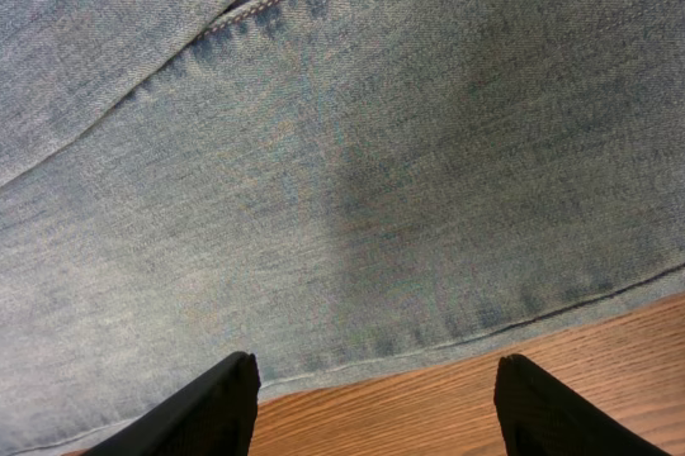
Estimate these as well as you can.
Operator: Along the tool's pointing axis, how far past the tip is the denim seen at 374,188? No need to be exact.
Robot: About 0.07 m.
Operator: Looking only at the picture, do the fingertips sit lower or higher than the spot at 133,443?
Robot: Higher.
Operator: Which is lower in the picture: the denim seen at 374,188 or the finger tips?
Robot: The finger tips.
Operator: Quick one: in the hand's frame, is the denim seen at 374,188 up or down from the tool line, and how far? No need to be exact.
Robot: Up 0.02 m.
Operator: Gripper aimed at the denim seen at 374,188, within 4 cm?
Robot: yes
